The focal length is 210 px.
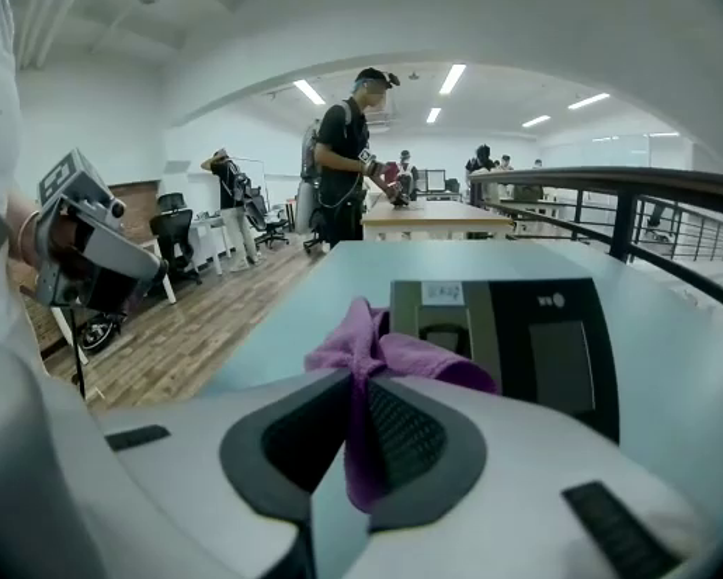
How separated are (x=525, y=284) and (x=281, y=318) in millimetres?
284

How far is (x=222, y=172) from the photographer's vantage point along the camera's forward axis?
226.2 cm

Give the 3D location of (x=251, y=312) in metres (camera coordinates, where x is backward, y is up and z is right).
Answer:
(-1.781, -0.225, -0.979)

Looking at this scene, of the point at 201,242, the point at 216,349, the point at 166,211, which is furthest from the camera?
the point at 201,242

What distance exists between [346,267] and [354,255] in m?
0.085

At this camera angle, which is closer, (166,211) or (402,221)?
(402,221)

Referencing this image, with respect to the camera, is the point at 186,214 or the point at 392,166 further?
the point at 186,214

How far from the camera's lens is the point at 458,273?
389mm

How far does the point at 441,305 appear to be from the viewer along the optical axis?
0.408 ft

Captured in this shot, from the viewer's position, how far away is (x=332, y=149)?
103.2 centimetres

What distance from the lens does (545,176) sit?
705mm

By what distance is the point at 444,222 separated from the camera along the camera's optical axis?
994mm

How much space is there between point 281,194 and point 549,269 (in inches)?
217.98

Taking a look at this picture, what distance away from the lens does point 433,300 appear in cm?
12.7

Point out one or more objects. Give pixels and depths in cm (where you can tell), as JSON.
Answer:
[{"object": "railing", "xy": [666, 210]}, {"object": "person", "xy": [346, 162], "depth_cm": 105.1}, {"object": "cloth", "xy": [378, 359], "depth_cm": 11.3}]

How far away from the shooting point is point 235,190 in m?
2.425

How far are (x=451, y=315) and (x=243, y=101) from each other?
507.1 centimetres

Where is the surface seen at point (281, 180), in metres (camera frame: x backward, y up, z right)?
(-4.647, 2.687, -2.018)
